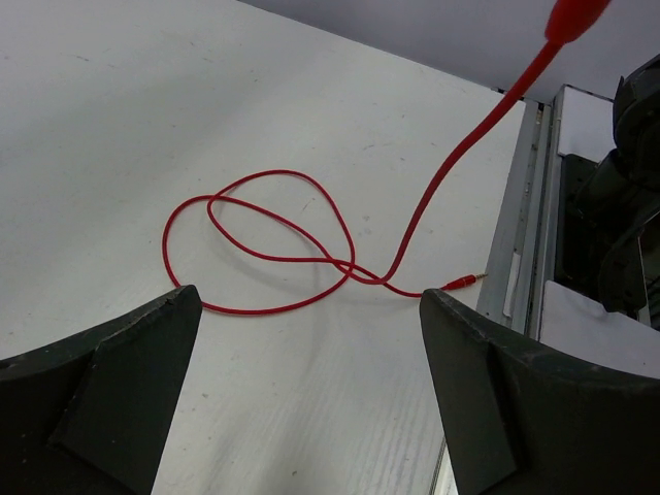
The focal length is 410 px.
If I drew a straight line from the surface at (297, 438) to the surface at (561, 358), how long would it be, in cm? 17.3cm.
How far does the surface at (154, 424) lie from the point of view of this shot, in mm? 113mm.
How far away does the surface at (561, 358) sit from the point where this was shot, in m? 0.083m.
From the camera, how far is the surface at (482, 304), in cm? 30.6cm.
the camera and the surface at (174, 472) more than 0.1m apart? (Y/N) Y.
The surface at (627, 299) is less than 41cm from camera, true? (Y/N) Y.
